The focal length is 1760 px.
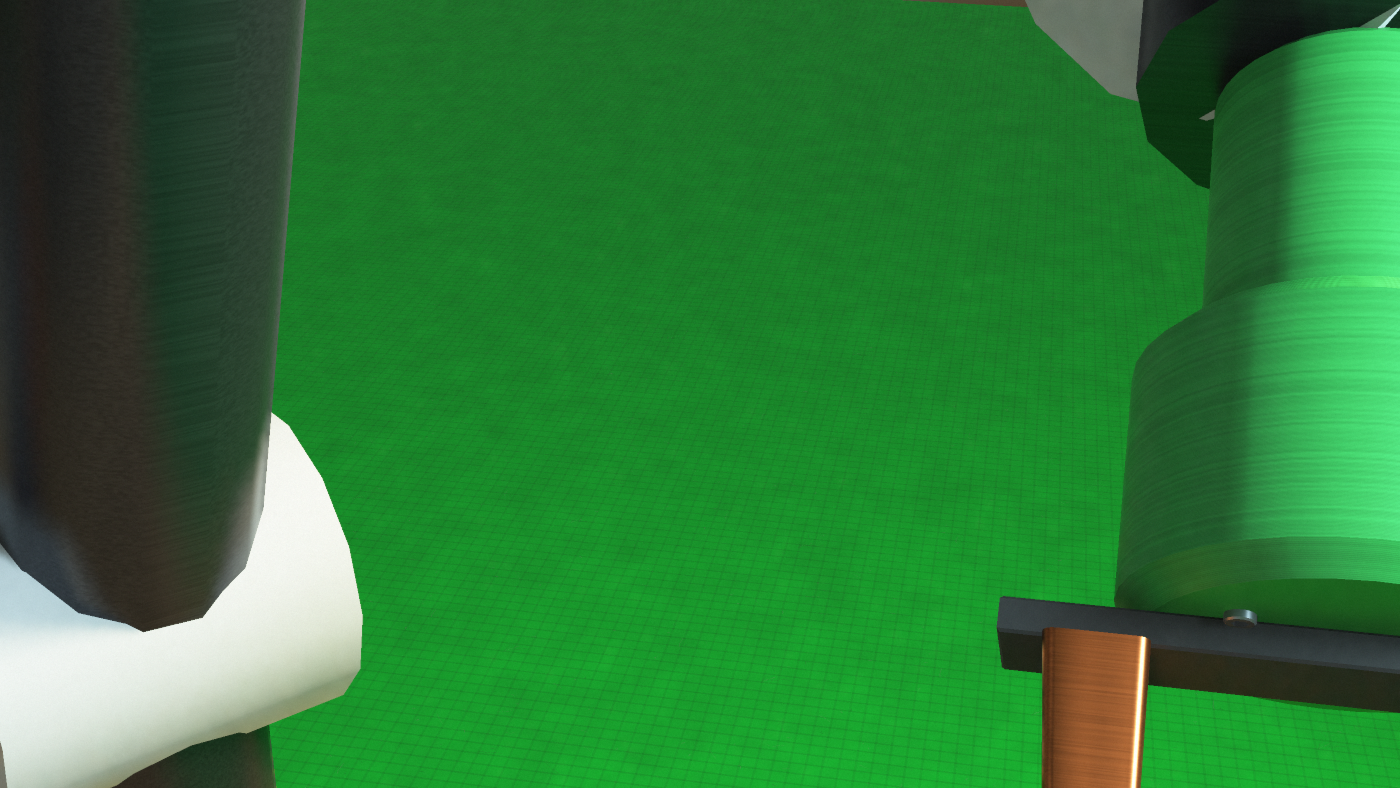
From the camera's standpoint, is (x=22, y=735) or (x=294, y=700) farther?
(x=294, y=700)

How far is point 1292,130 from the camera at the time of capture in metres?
0.295

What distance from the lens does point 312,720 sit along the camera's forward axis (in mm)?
1824

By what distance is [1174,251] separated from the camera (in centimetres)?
306.4

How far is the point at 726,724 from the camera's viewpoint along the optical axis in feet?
5.990

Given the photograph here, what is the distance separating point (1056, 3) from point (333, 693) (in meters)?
0.339

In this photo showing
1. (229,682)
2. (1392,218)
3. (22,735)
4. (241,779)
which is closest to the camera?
(1392,218)

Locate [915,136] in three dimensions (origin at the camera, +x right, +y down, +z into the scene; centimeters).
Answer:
(44.6, -53.3, 364.3)

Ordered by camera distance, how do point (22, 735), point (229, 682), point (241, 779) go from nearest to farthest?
point (22, 735) < point (229, 682) < point (241, 779)

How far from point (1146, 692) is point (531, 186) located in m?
3.125

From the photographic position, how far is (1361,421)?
10.03 inches

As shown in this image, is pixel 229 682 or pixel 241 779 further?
pixel 241 779

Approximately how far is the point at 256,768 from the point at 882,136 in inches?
125.32

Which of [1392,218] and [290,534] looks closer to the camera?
[1392,218]

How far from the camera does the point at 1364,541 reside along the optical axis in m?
0.247

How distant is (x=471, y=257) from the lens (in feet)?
9.854

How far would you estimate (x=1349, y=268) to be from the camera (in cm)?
27.8

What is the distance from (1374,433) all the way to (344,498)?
2.072 m

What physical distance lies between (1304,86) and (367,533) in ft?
6.406

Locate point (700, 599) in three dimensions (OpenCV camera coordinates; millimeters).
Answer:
(1, 238, 2041)

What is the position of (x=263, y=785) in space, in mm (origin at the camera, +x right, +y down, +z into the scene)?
(-143, 128, 576)

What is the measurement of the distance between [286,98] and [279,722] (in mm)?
1496

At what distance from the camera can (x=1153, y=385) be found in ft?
0.936
